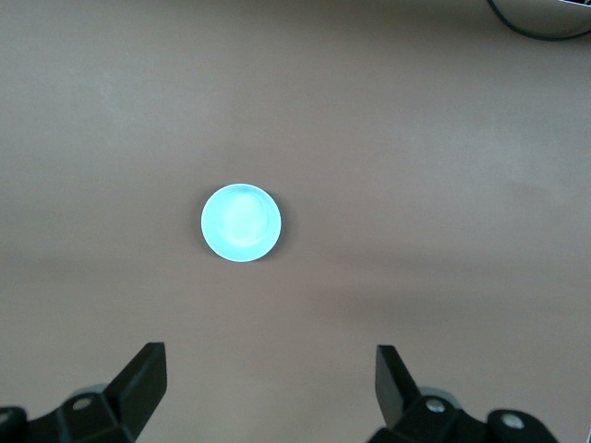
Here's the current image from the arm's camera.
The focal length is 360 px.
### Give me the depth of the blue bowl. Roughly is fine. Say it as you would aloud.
Fifty-seven centimetres

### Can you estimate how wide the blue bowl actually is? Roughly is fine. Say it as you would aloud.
Twelve centimetres

